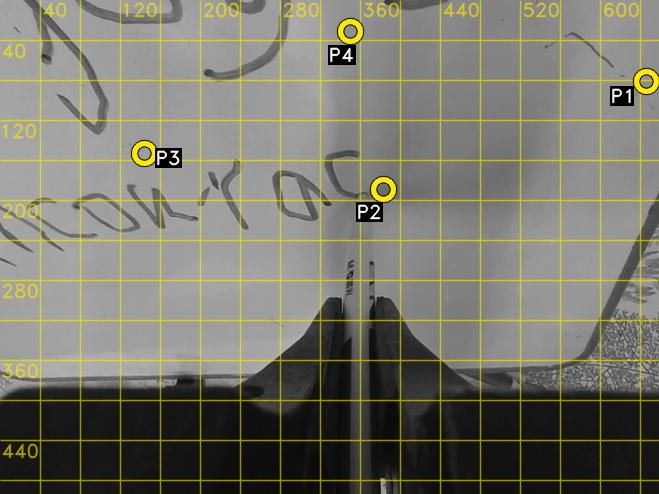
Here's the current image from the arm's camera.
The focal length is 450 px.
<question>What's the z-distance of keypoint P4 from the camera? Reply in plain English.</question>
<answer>The z-distance from the camera to keypoint P4 is 5.2 inches.</answer>
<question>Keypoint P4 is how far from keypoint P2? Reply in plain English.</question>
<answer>In the real scene, keypoint P2 and keypoint P4 are separated by 2.4 inches, point to point.</answer>
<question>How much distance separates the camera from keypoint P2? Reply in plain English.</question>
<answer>The camera sees keypoint P2 at a depth of 6.9 inches.</answer>
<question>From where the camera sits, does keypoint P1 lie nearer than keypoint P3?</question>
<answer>Yes.</answer>
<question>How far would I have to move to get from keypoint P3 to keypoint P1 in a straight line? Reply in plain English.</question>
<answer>In the real scene, keypoint P3 and keypoint P1 are separated by 6.9 inches, point to point.</answer>
